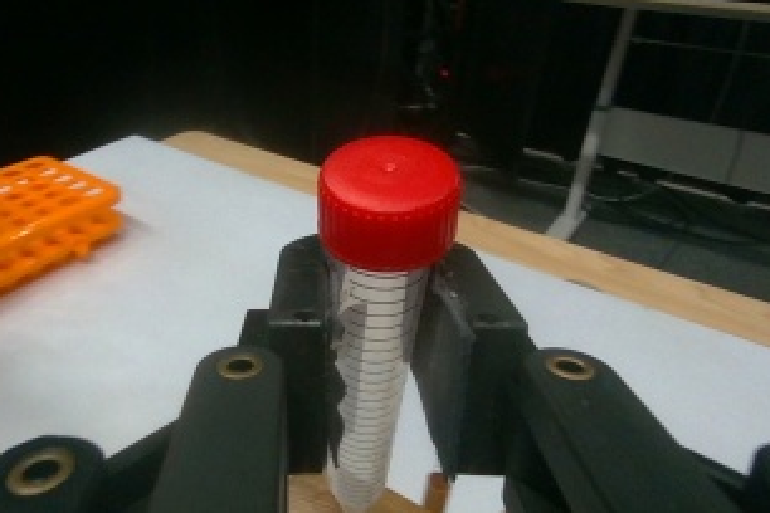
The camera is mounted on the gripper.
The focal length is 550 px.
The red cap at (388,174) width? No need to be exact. It's about 2 centimetres across.
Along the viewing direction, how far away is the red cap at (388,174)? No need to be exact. Around 8 centimetres.
